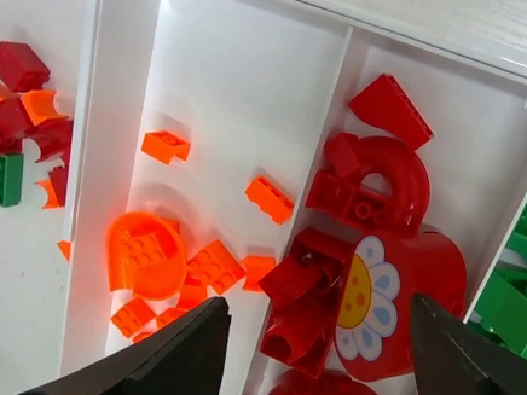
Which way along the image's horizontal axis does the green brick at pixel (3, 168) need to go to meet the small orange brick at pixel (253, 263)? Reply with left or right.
right
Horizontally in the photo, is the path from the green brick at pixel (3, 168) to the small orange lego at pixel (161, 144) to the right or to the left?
right
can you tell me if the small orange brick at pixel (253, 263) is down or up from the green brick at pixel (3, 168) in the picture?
down
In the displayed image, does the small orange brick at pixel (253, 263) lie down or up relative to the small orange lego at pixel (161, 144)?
down
